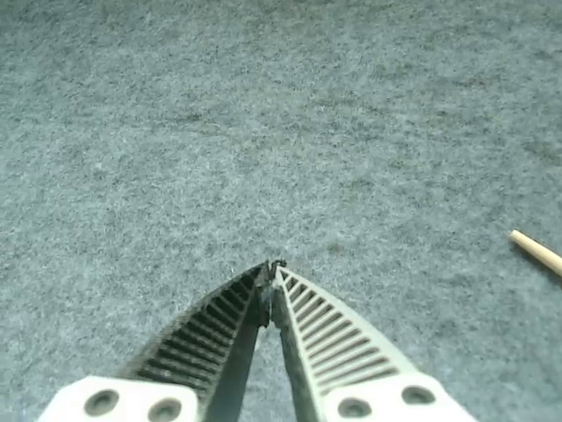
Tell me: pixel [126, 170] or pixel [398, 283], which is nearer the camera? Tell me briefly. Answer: Looking at pixel [126, 170] and pixel [398, 283], what sits nearer the lens is pixel [398, 283].
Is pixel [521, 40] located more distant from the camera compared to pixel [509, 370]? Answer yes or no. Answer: Yes
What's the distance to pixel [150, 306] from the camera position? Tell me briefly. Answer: Pixel [150, 306] lies at roughly 17.7 centimetres from the camera.
